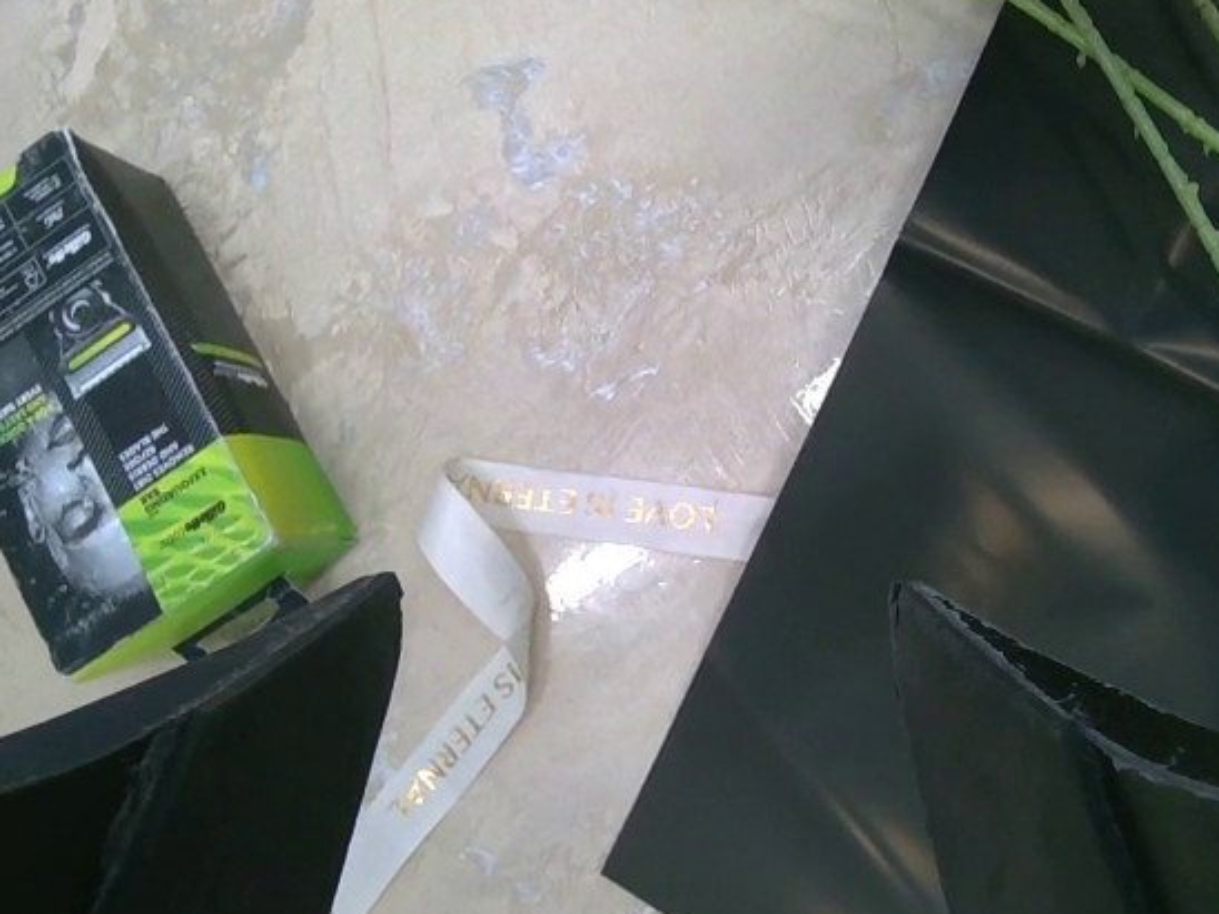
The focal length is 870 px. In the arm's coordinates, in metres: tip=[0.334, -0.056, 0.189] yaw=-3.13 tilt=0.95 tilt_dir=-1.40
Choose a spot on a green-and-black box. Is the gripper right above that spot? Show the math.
Green-and-black box: pixel (150, 485)
Going straight down, the gripper lands at: (758, 562)
Gap right in the image ≈ -0.208 m
Gap up in the image ≈ 0.025 m
Image right, in the arm's axes = (cos(yaw), sin(yaw)) = (cos(-3.13), sin(-3.13)) = (-1.000, -0.012)
Image up, in the arm's axes = (-sin(yaw), cos(yaw)) = (0.012, -1.000)
Move = gap right × image right + gap up × image up = -0.208 × (-1.000, -0.012) + 0.025 × (0.012, -1.000) = (0.208, -0.023) m
Goal = tip + move = (0.334, -0.056) + (0.208, -0.023) = (0.542, -0.079) m
Length of the move = √(0.208² + (-0.023)²) = 0.209 m
Lined up (within 0.02 m)? 0.209 ≥ 0.02, so no
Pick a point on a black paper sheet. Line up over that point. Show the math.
Black paper sheet: pixel (1055, 441)
Going straight down, the gripper lands at: (758, 562)
Gap right in the image ≈ 0.106 m
Gap up in the image ≈ 0.044 m
Image right, in the arm's axes = (cos(yaw), sin(yaw)) = (cos(-3.13), sin(-3.13)) = (-1.000, -0.012)
Image up, in the arm's axes = (-sin(yaw), cos(yaw)) = (0.012, -1.000)
Move = gap right × image right + gap up × image up = 0.106 × (-1.000, -0.012) + 0.044 × (0.012, -1.000) = (-0.105, -0.045) m
Goal = tip + move = (0.334, -0.056) + (-0.105, -0.045) = (0.229, -0.101) m
Length of the move = √((-0.105)² + (-0.045)²) = 0.114 m
Lined up before the move (within 0.02 m)? 0.114 ≥ 0.02, so no
